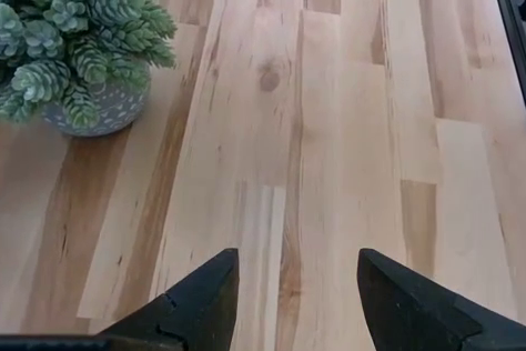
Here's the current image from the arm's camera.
> Before grasping the plant at column 18, row 51, what lateral and vertical alignment move is needed (centimetres)?
14.4 cm to the left and 6.6 cm up, roughly.
> Give the along-axis distance from the fingertip plane to the plant at column 18, row 51. Answer in centimetres.
Around 10.6 cm to go.
